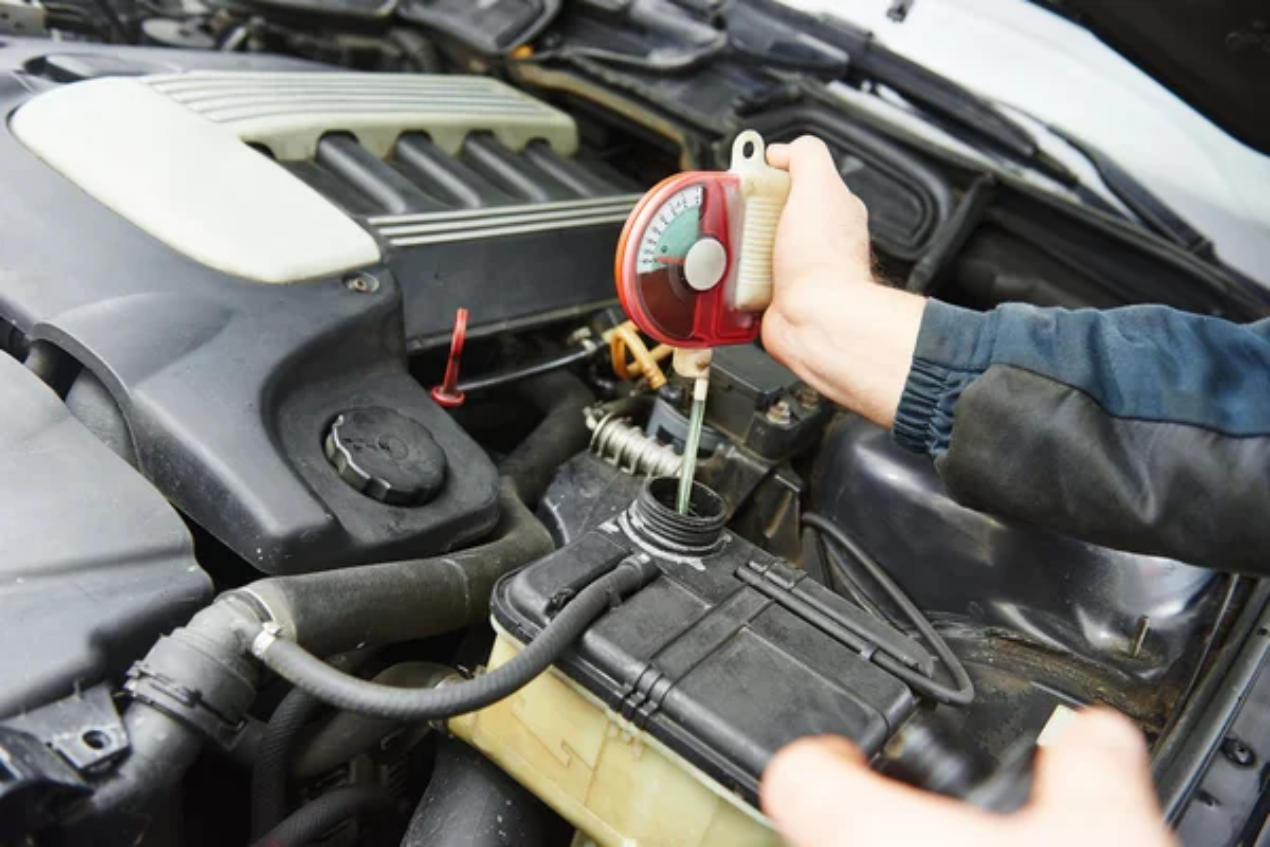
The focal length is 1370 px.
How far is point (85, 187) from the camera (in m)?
0.981
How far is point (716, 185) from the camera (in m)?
0.824
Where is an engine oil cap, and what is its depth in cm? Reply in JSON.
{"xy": [386, 456], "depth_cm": 89.4}
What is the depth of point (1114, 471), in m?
0.747
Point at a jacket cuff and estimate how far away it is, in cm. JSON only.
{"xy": [940, 373], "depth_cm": 79.2}
